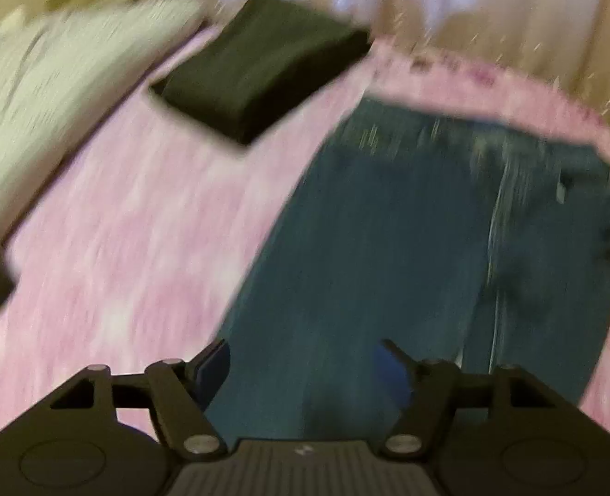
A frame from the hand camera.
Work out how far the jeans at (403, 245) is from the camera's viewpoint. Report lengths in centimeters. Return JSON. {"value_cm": 35.6}
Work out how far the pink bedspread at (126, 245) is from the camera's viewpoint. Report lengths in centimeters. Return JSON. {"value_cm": 39.4}
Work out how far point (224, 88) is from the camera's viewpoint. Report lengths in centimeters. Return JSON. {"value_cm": 43.0}
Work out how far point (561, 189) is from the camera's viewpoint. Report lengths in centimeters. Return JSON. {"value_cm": 35.4}
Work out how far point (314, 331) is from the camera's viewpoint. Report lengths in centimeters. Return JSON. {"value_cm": 32.1}
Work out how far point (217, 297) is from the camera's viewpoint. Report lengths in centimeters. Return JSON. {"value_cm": 34.9}
